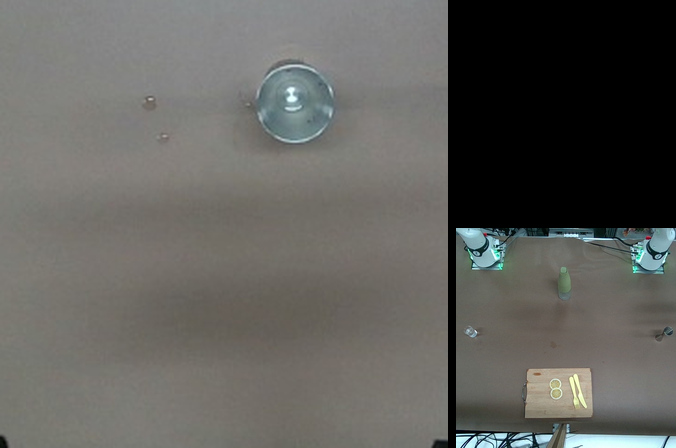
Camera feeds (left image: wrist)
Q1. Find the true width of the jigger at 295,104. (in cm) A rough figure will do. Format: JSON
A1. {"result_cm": 5}

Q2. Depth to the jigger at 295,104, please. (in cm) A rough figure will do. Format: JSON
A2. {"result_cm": 45}

